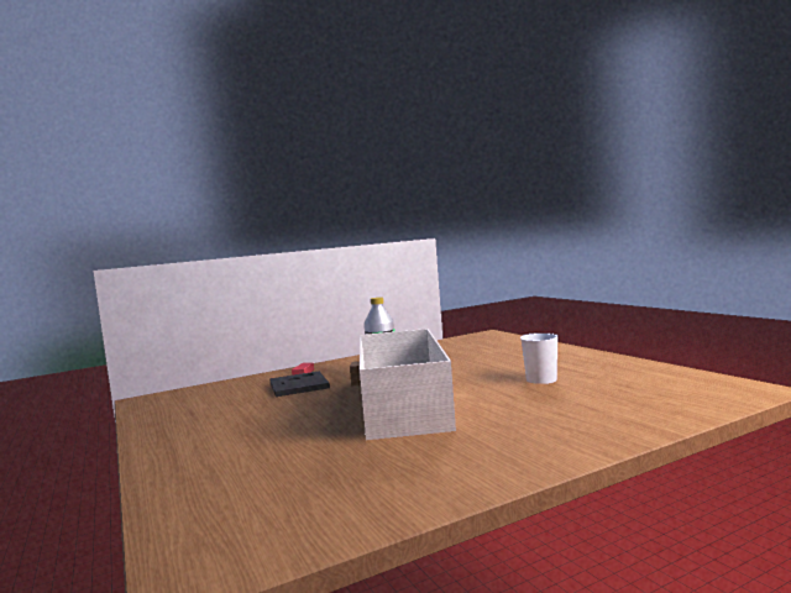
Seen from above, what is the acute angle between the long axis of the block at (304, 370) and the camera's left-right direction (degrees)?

78

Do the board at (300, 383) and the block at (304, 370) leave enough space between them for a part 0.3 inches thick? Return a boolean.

true

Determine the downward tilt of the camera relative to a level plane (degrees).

7

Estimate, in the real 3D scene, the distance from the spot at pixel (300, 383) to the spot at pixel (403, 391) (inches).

15.9

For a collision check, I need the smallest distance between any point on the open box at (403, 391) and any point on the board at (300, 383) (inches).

3.1

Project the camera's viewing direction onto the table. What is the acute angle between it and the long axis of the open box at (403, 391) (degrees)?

3

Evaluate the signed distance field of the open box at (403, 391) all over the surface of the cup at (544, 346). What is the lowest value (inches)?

7.0

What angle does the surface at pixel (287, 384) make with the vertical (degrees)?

88

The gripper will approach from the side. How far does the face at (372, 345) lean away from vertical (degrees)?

0

